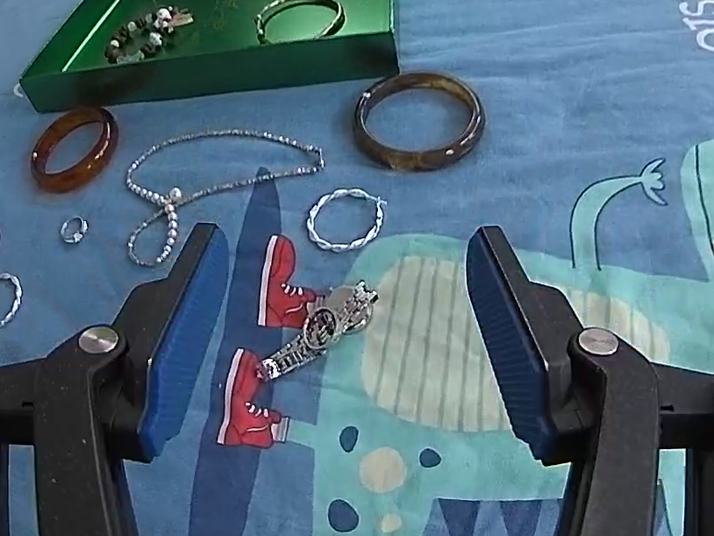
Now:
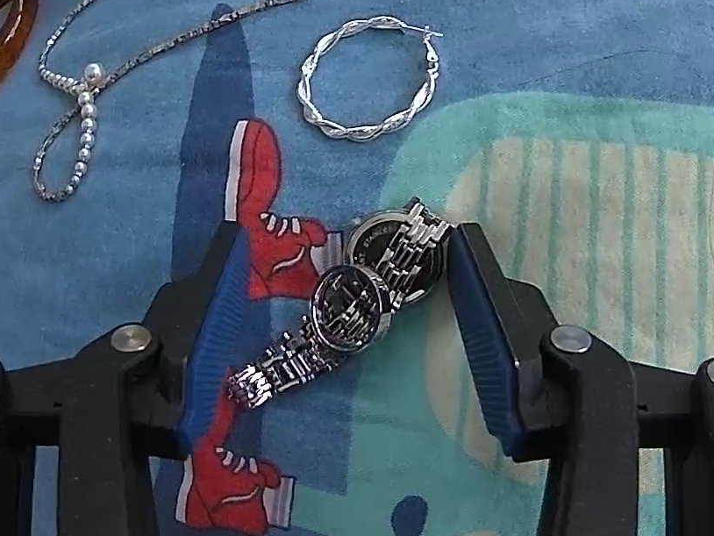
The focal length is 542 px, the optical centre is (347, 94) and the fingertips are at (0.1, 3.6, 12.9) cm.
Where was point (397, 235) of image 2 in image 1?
[350, 296]
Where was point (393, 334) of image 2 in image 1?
[343, 342]
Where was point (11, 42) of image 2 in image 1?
[101, 158]
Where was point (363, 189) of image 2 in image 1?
[337, 275]
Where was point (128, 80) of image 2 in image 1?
[199, 202]
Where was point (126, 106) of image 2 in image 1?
[199, 218]
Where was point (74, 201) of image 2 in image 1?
[161, 268]
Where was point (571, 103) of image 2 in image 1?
[447, 242]
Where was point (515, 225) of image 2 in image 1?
[412, 296]
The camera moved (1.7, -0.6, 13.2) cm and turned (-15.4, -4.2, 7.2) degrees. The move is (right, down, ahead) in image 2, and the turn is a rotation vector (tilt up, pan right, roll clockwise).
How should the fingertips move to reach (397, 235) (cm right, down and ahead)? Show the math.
In image 1: (350, 296)
Lens distortion: too large to triangulate
Estimated depth ≈ 11.8 cm
Right of the camera = (x - centre x) × depth / focal length = (397 - 347) × 11.8 / 542 = 1.1 cm
Down from the camera = (y - centre y) × depth / focal length = (235 - 94) × 11.8 / 542 = 3.1 cm
Offset = (right, down, depth) - fingertips = (1.1, 3.1, 11.8) - (0.1, 3.6, 12.9) = (1.0, -0.5, -1.1) cm
Is that point where the fingertips would close? yes
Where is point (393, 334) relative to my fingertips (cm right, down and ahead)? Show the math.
In image 1: (343, 342)
Lens distortion: too large to triangulate
Estimated depth ≈ 11.1 cm
Right of the camera ≈ 1.0 cm
Down from the camera ≈ 5.3 cm
Offset = (right, down, depth) - fingertips = (1.0, 5.3, 11.1) - (0.1, 3.6, 12.9) = (0.9, 1.7, -1.8) cm
Is that point where the fingertips would close? maybe
